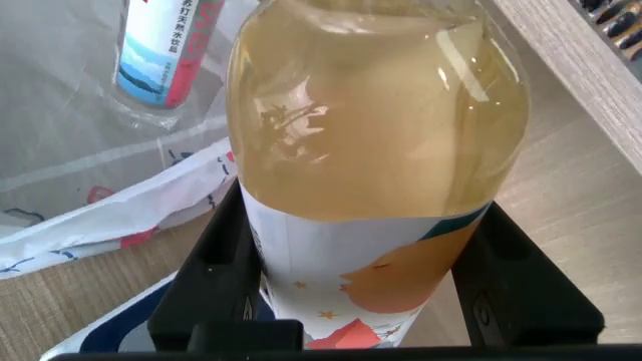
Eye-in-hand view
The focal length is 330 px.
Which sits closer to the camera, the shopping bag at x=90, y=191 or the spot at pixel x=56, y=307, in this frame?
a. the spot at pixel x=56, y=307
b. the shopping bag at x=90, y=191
a.

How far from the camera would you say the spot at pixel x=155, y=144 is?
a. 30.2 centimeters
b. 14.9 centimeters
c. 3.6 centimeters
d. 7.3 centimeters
a.

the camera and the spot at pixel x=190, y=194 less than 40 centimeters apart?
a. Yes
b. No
a.

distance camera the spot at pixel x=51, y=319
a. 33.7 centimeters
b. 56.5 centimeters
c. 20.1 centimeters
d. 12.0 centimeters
c.

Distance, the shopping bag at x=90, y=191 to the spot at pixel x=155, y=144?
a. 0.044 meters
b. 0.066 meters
b.

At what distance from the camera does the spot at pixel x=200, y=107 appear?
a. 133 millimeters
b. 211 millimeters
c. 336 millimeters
c.

